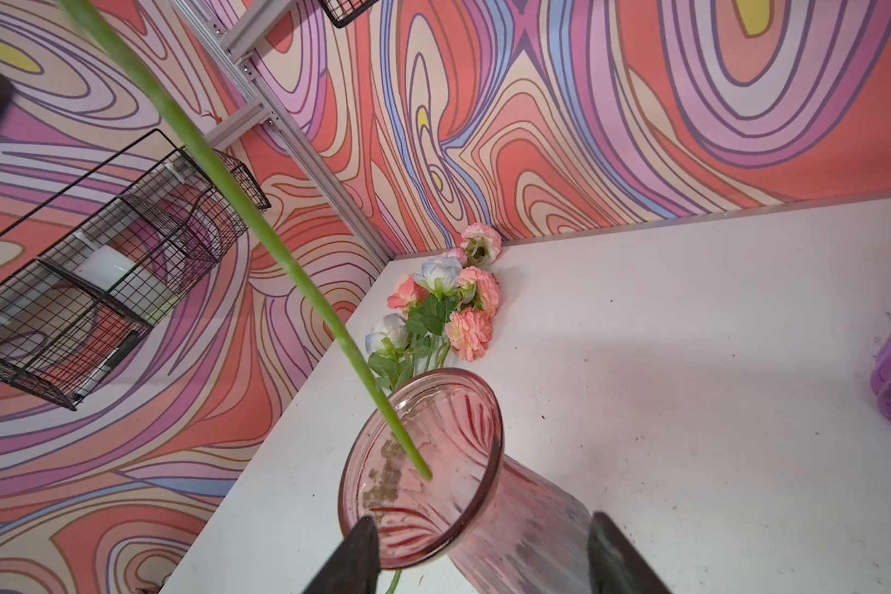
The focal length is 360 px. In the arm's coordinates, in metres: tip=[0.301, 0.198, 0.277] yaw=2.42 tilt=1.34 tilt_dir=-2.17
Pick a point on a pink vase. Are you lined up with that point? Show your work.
Pink vase: pixel (538, 531)
Going straight down, the gripper lands: below the image
Offset right in the image ≈ -0.026 m
Offset up in the image ≈ 0.049 m
Image right, in the arm's axes = (cos(yaw), sin(yaw)) = (cos(2.42), sin(2.42)) = (-0.751, 0.661)
Image up, in the arm's axes = (-sin(yaw), cos(yaw)) = (-0.661, -0.751)
Move = offset right * image right + offset up * image up = -0.026 * (-0.751, 0.661) + 0.049 * (-0.661, -0.751) = (-0.013, -0.054) m
New position = tip + move = (0.301, 0.198) + (-0.013, -0.054) = (0.288, 0.144) m
Length of the move = sqrt((-0.013)^2 + (-0.054)^2) = 0.056 m
Lined up (within 0.02 m)? 0.056 >= 0.02, so no
